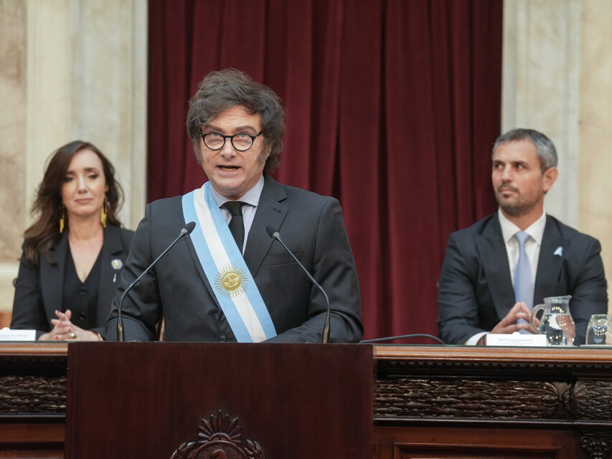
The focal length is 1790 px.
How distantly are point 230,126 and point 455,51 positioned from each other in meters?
4.47

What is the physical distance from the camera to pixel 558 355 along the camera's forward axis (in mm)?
4733

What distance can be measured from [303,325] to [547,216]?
120 inches

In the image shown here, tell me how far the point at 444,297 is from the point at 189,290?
8.37 feet

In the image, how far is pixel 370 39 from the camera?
9244 millimetres

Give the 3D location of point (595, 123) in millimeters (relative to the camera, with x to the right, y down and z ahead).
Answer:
(1391, -509, 8639)

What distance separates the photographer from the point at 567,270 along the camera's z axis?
280 inches

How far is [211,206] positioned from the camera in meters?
5.04

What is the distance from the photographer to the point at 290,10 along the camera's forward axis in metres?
9.24

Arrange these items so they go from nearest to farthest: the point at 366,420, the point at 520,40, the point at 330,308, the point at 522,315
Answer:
the point at 366,420, the point at 330,308, the point at 522,315, the point at 520,40

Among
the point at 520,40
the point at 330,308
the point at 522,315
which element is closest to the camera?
the point at 330,308

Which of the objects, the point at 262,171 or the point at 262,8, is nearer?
the point at 262,171

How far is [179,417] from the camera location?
11.8 ft

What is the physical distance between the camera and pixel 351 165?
9.24 metres

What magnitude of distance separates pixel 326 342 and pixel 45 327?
11.1ft

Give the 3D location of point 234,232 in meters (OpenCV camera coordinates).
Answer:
(-0.20, 0.01, 4.98)

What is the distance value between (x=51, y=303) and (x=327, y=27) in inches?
109

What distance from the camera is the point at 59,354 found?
4.82m

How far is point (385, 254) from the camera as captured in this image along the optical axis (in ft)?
30.6

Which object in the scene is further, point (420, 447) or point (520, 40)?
point (520, 40)

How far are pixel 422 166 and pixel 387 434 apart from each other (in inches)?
171

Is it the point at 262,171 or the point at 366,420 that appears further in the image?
the point at 262,171

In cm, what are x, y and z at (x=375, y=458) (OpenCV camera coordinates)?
(19, 62, 485)
